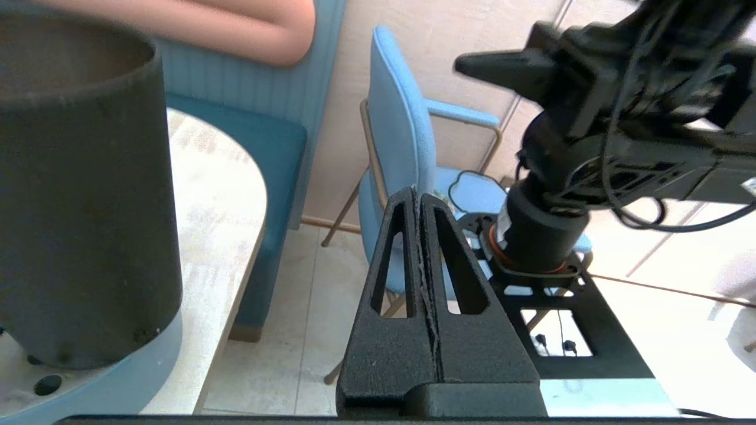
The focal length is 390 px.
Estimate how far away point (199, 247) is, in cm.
27.6
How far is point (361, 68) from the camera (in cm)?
109.8
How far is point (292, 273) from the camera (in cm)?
127.1
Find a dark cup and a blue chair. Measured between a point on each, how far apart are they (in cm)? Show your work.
Dark cup: at (82, 206), depth ≈ 11.1 cm
Blue chair: at (407, 147), depth ≈ 61.8 cm
Offset across the image ≈ 17.5 cm
Depth offset = 61.8 - 11.1 = 50.7 cm
Total distance = √(offset across the image² + depth offset²) = √(17.5² + 50.7²) = 53.6 cm
